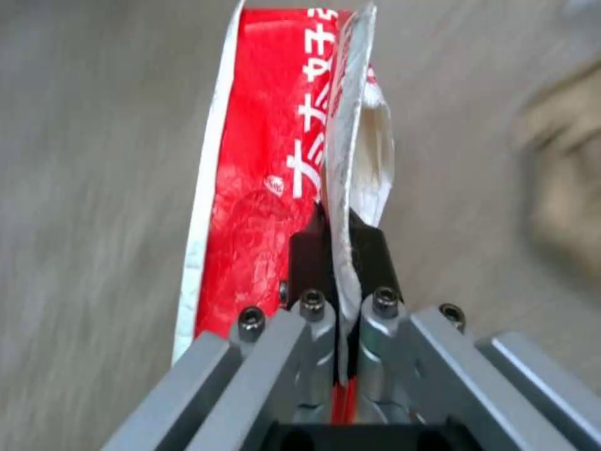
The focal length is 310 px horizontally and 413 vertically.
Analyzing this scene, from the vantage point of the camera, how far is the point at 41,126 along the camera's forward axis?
1.036ft

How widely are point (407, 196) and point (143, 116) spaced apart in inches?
10.97

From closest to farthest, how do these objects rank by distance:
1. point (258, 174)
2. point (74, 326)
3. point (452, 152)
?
1. point (258, 174)
2. point (74, 326)
3. point (452, 152)

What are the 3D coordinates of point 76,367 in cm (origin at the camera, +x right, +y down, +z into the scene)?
(-17.6, 8.4, 23.6)

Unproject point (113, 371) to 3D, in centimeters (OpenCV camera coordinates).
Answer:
(-14.7, 8.6, 23.5)

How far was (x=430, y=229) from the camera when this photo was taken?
0.28 metres

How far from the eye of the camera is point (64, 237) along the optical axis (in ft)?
0.90

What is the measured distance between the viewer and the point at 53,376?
0.23m

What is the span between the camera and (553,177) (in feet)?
0.85

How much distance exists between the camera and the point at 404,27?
1.206 ft

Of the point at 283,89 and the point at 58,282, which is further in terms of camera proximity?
the point at 58,282

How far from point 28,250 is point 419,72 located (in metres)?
0.41

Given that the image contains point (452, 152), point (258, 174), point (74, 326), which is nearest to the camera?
point (258, 174)

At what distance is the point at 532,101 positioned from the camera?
0.33 m

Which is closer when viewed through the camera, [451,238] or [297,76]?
[297,76]

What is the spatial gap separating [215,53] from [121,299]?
0.741 ft

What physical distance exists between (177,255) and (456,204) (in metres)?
0.26

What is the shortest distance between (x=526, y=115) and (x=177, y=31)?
0.40 meters

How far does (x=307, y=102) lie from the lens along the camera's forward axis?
0.550ft

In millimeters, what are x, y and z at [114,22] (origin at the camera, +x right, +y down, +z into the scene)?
(-229, -187, 370)

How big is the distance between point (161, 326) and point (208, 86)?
0.648 ft

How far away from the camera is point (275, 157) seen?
167mm

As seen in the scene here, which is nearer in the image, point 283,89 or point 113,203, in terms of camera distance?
point 283,89
